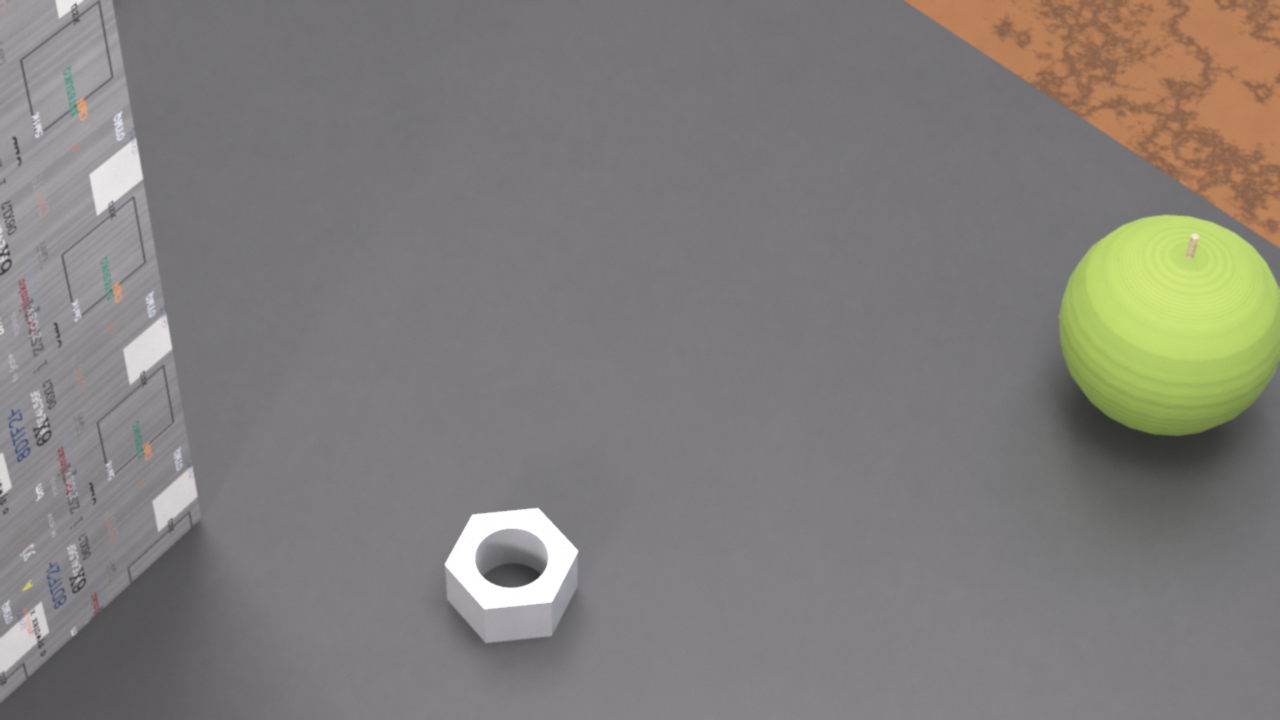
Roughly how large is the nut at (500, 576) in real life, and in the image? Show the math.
Actual span: about 4.4 cm
Edge pixels: (446, 582), (577, 569)
Apparent span = sqrt((577 - 446)^2 + (582 - 569)^2) = 132 px
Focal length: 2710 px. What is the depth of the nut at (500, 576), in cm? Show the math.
Distance = focal length * actual span / apparent span = 2710 * 4.4 / 132 = 90.3 cm
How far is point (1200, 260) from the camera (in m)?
0.93
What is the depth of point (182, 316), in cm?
99.5
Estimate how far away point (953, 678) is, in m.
0.90
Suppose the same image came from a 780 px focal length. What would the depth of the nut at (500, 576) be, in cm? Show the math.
Distance = focal length * actual span / apparent span = 780 * 4.4 / 132 = 26.0 cm
